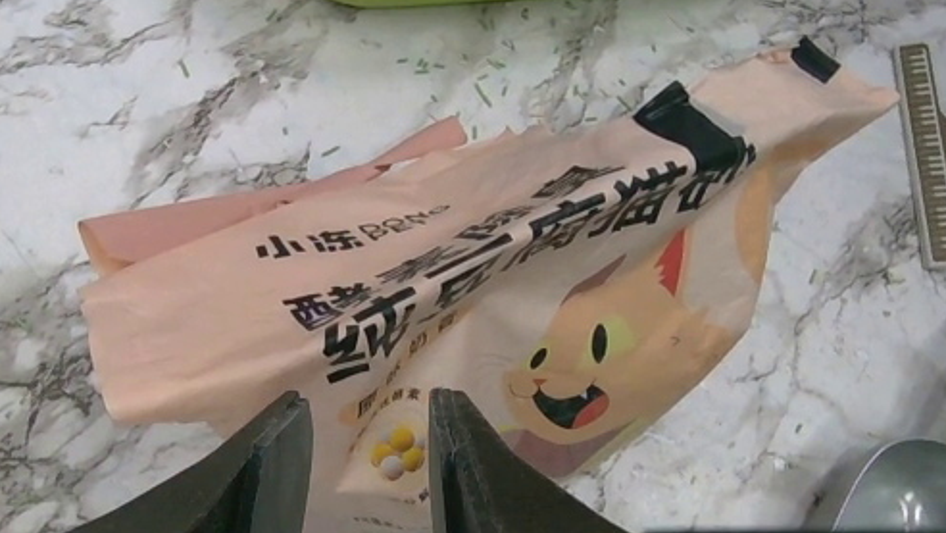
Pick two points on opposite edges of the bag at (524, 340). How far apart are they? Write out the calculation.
True size ≈ 12.7 cm
Opposite edges: (471, 146), (562, 476)
Size in the image = √((562 - 471)² + (476 - 146)²) = 342 px
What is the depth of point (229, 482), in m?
0.09
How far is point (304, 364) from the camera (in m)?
0.18
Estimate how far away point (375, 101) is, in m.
0.40
